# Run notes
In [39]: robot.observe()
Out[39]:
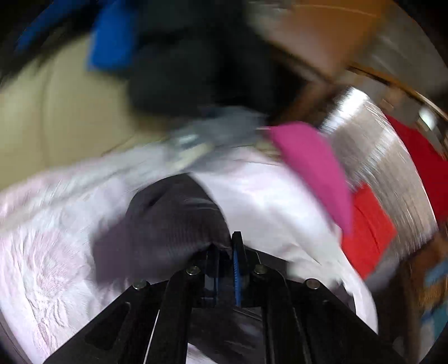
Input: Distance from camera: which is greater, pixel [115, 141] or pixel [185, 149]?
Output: Pixel [185, 149]
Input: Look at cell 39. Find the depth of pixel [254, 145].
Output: 48.1 centimetres
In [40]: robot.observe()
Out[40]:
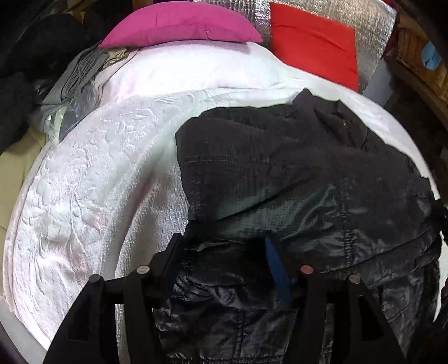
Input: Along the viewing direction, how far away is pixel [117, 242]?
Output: 17.8 centimetres
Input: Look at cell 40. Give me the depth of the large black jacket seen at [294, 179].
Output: 17.5 centimetres
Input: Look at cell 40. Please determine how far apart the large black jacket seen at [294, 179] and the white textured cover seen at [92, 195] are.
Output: 29.4 centimetres
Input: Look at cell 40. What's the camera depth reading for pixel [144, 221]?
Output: 19.9 centimetres
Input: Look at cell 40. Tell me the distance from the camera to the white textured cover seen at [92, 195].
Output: 22.1 centimetres
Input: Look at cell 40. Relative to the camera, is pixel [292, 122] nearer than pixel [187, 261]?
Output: No
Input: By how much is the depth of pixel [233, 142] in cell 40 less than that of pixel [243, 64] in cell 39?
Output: 8.7 centimetres
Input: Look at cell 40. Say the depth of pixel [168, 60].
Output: 32.6 centimetres
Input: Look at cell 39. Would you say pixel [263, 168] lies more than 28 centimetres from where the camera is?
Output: Yes
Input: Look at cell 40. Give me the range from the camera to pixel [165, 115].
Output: 30.3 centimetres
